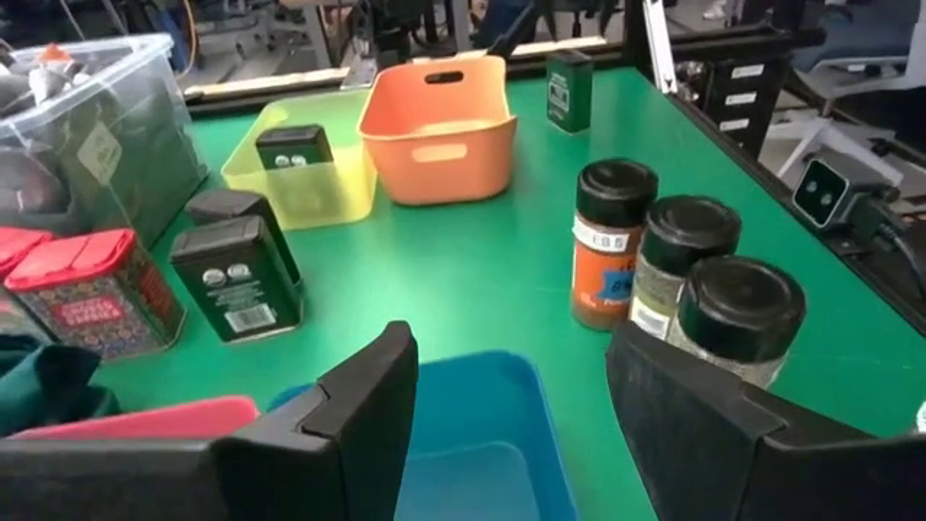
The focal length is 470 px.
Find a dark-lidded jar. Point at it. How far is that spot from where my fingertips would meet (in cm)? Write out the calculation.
Where the fingertips would meet: pixel (510, 347), depth ~ 11.0 cm
Dark-lidded jar: pixel (692, 225), depth ~ 22.3 cm
Forward = object depth - fingertip depth = 22.3 - 11.0 = 11.3 cm
Right of the fingertips ~ 9.7 cm
Down from the fingertips ~ -3.8 cm
Distance = sqrt(forward**2 + right**2 + down**2) = sqrt(11.3**2 + 9.7**2 + (-3.8)**2) = 15.4 cm
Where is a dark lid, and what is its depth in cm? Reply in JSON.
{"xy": [744, 304], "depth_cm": 18.0}
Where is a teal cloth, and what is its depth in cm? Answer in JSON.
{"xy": [49, 397], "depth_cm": 24.4}
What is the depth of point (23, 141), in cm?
32.8
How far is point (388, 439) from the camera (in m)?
0.078
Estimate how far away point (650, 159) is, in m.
0.496
